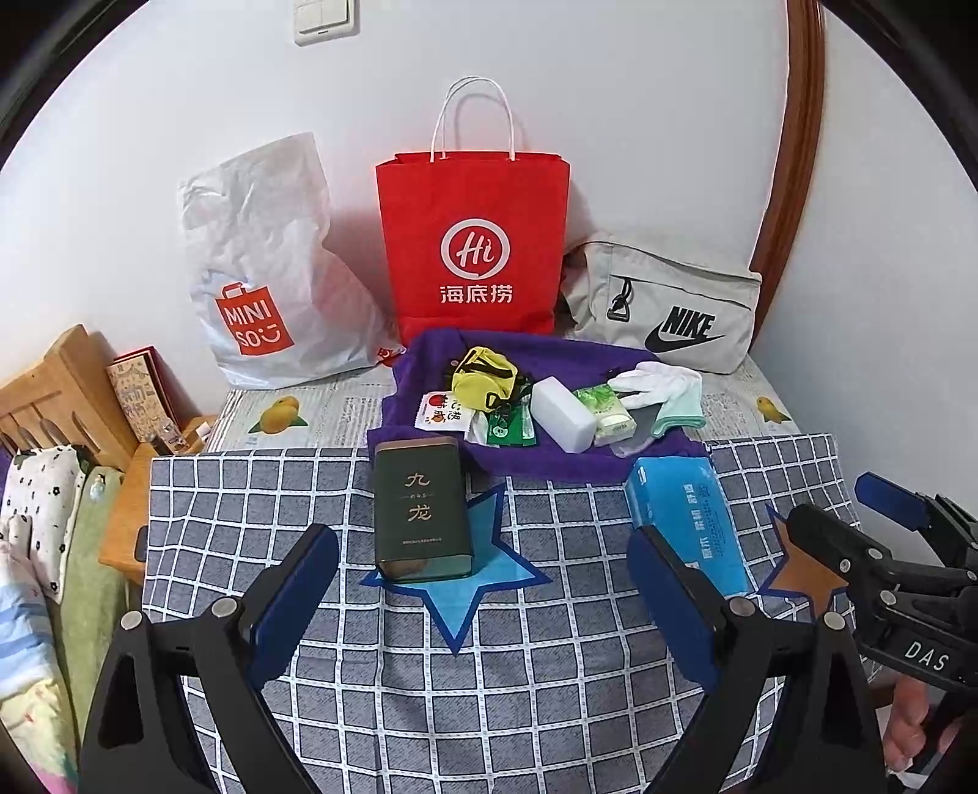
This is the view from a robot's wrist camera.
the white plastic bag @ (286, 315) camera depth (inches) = 14.7
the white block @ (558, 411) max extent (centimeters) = 9.0
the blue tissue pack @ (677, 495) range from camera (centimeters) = 31.6
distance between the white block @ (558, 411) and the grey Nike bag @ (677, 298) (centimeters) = 27.3
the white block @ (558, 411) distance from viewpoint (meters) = 0.398
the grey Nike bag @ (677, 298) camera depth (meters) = 0.471
